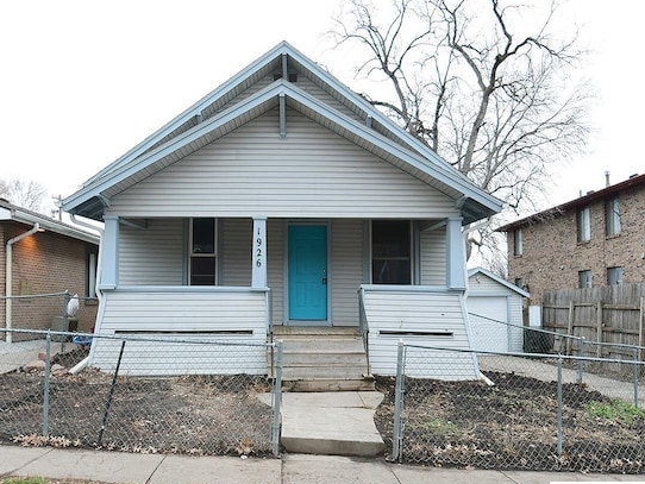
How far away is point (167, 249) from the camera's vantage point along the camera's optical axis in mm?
12050

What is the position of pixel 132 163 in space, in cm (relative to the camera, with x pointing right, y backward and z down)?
(-331, -966, -137)

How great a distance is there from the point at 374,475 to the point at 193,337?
524 centimetres

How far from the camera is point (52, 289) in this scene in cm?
1503

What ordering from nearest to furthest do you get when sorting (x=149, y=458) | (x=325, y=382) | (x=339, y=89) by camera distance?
(x=149, y=458) → (x=325, y=382) → (x=339, y=89)

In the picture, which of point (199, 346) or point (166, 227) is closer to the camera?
point (199, 346)

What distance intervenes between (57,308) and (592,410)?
1310 cm

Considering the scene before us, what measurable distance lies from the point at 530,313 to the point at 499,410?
12453 mm

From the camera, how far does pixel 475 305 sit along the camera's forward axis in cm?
1864

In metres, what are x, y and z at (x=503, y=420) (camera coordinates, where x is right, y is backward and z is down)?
(2.37, -7.47, 2.33)

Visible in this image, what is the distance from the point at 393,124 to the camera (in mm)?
11116

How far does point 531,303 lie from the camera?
83.7 feet

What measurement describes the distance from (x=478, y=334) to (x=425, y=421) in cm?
1128

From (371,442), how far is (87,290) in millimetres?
14107

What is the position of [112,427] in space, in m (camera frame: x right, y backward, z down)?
(-2.40, -6.39, 2.12)

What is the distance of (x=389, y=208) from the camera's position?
10305 mm

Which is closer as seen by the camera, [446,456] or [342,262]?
[446,456]

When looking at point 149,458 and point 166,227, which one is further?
point 166,227

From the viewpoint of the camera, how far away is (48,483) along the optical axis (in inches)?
185

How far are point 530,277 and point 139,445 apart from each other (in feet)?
75.5

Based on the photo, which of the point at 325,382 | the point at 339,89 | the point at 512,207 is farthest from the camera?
the point at 512,207

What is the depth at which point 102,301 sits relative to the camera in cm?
996

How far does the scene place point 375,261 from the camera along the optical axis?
12182mm
